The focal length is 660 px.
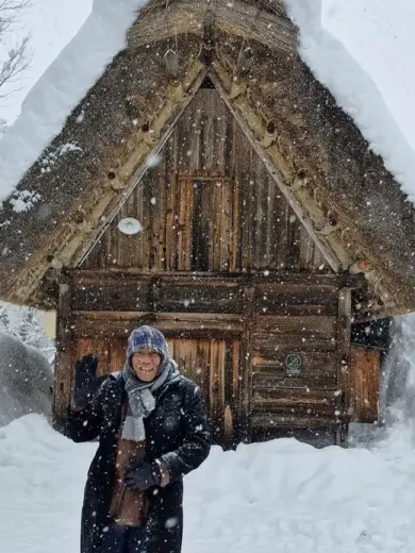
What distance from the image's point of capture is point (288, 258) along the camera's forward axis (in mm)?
7254

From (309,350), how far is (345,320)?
510 millimetres

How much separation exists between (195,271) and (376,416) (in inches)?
133

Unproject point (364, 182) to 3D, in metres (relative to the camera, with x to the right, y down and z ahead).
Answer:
(1.46, -0.87, 6.30)

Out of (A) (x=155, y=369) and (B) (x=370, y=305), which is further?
(B) (x=370, y=305)

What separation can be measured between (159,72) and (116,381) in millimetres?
4237

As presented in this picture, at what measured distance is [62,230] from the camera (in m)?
6.81

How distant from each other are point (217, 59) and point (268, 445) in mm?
3910

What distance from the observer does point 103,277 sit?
7.29 meters

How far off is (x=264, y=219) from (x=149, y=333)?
178 inches

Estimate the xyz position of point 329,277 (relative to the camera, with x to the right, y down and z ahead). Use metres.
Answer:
(1.32, 0.01, 7.24)

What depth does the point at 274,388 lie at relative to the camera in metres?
7.22

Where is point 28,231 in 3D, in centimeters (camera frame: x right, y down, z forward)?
(-174, -44, 639)

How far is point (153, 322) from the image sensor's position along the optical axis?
7228mm

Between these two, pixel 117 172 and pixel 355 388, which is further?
pixel 355 388

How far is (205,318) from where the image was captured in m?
7.25

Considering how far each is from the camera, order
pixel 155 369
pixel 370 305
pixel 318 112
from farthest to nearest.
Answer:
pixel 370 305, pixel 318 112, pixel 155 369

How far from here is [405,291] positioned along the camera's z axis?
6.66 m

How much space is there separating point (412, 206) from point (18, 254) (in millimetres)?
3758

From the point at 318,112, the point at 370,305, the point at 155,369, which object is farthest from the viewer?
the point at 370,305

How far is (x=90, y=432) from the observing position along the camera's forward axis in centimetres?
291

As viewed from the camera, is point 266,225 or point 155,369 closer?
point 155,369

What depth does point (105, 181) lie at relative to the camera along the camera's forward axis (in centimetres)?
691
